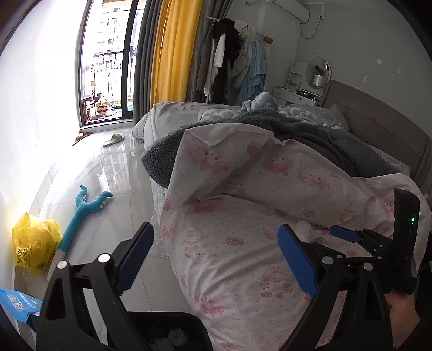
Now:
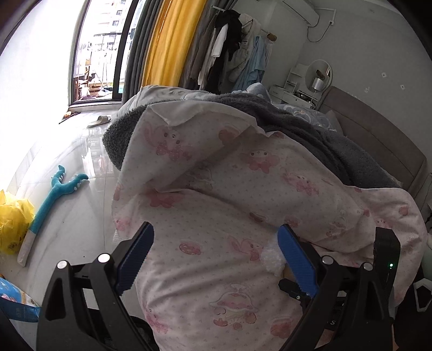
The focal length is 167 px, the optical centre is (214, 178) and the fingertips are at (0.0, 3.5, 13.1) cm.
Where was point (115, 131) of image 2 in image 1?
[158, 153]
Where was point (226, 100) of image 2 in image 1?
[247, 118]
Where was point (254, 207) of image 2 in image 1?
[279, 203]
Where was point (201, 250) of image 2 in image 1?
[244, 241]
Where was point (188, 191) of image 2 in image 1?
[225, 196]
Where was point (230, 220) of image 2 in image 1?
[261, 216]
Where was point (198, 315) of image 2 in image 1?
[248, 291]
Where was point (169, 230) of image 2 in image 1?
[216, 229]
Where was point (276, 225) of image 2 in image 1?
[297, 216]
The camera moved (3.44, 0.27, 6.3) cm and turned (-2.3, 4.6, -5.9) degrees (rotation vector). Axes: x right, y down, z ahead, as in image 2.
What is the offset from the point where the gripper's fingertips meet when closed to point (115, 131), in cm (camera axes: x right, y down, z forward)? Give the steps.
Same point in image 1: (158, 153)
Lens distortion: too large to triangulate
Depth ≈ 22.1 cm
Right of the camera ≈ -15.7 cm
Down from the camera ≈ -7.4 cm
Offset = (right, down, depth) − fingertips = (-15.7, -7.4, 22.1) − (0.0, 3.5, 13.1) = (-15.7, -10.9, 9.0) cm
Between the fingers? no
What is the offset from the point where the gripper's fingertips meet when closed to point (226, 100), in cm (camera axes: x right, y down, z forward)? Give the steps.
Same point in image 1: (247, 118)
Lens distortion: too large to triangulate
Depth ≈ 25.4 cm
Right of the camera ≈ 2.0 cm
Down from the camera ≈ -13.1 cm
Offset = (right, down, depth) − fingertips = (2.0, -13.1, 25.4) − (0.0, 3.5, 13.1) = (2.0, -16.6, 12.3) cm
Between the fingers? no
